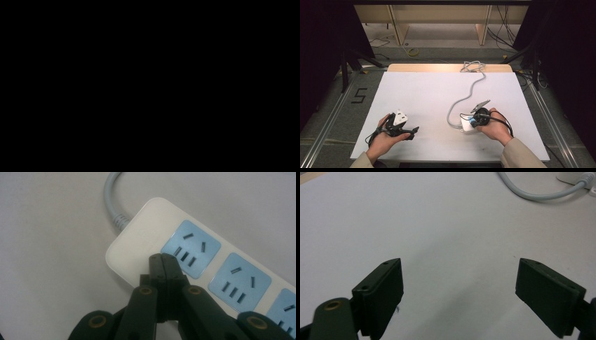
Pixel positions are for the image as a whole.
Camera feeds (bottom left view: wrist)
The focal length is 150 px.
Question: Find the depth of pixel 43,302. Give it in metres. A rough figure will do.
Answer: 0.14 metres

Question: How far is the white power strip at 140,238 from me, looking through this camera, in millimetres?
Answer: 114 millimetres

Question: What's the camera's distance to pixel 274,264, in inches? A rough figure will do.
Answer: 5 inches

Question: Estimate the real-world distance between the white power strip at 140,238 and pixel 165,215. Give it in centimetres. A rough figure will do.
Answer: 3 centimetres

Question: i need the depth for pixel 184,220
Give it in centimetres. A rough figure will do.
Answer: 12 centimetres

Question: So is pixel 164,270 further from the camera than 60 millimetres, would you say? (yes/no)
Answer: Yes

